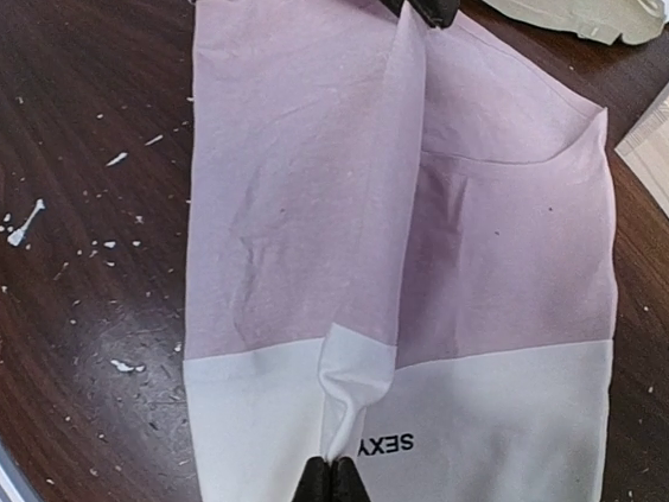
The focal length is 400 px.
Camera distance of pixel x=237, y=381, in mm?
157 mm

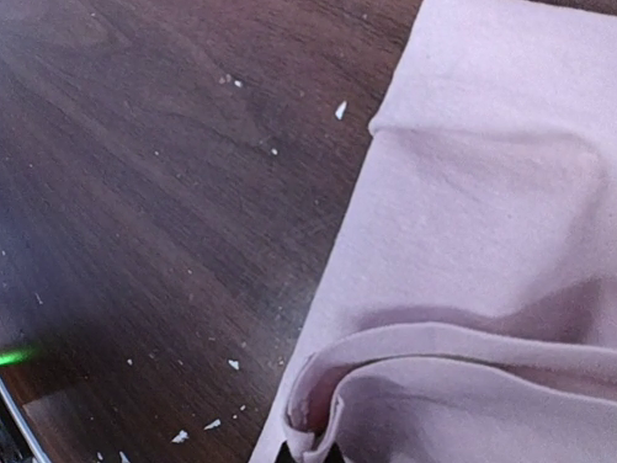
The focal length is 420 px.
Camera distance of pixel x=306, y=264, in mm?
109 mm

